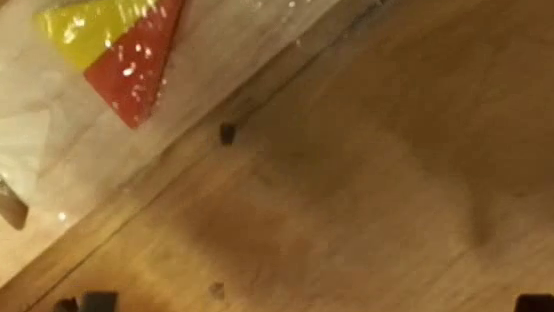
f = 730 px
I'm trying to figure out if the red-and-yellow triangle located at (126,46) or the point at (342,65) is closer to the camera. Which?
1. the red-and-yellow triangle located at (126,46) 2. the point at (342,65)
1
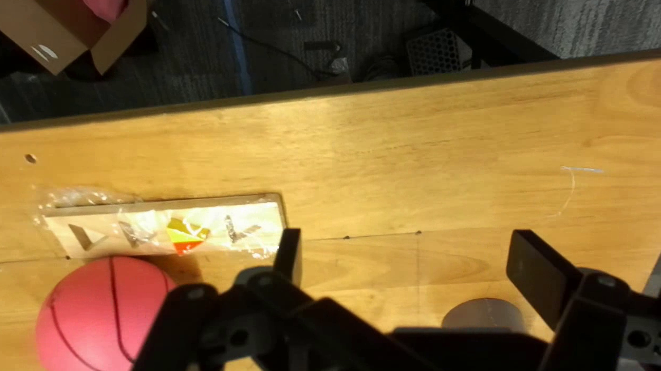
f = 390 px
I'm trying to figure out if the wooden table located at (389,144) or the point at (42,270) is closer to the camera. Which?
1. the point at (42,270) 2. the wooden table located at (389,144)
2
